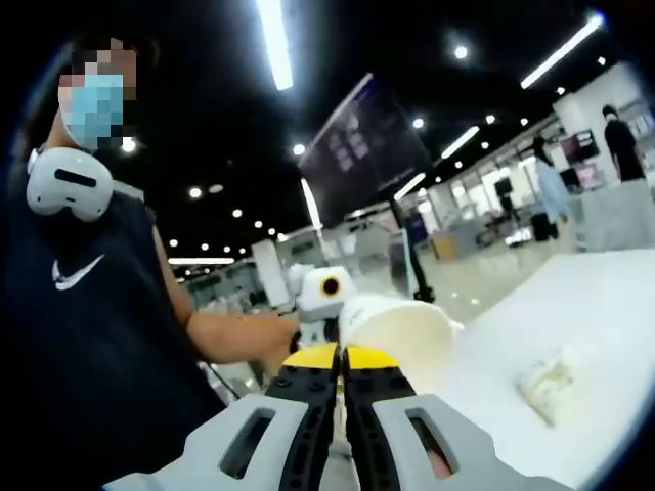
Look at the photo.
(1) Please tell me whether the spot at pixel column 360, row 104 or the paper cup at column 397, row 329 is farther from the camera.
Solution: My answer is the spot at pixel column 360, row 104.
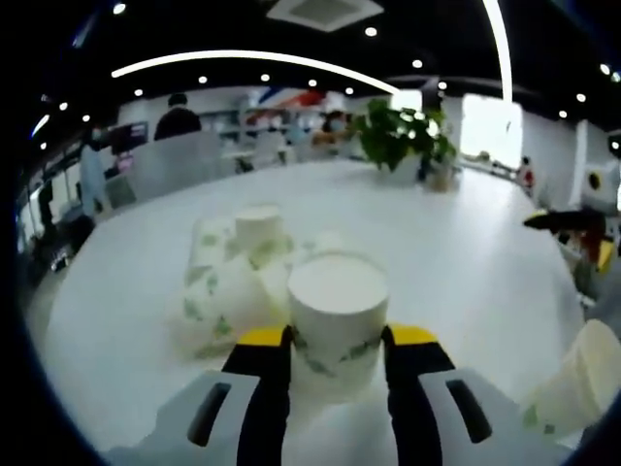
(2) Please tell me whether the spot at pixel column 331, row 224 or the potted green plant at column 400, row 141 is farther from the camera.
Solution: My answer is the potted green plant at column 400, row 141.
